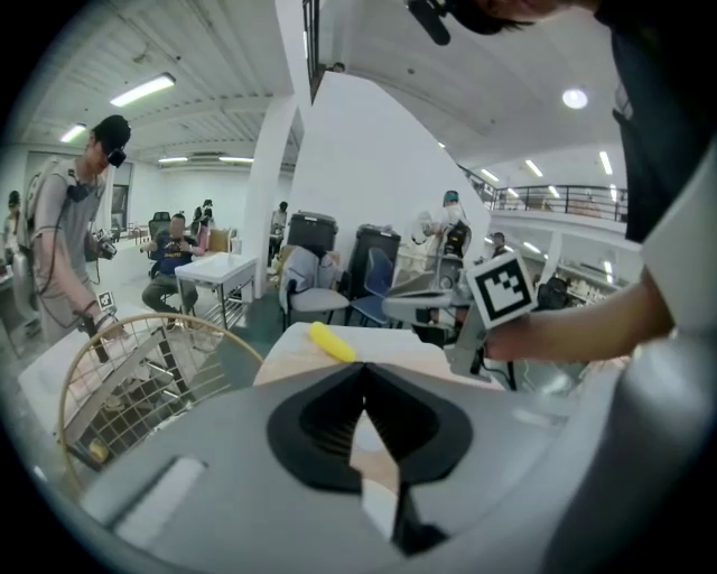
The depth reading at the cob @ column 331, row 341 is 0.4 meters.
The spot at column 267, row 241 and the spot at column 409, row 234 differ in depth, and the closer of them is the spot at column 267, row 241.
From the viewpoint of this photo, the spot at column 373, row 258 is 1.6 meters away.
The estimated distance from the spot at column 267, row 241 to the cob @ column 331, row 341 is 1.7 meters.
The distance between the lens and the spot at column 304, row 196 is 2.3 meters.
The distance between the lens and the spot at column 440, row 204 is 2.8 meters.
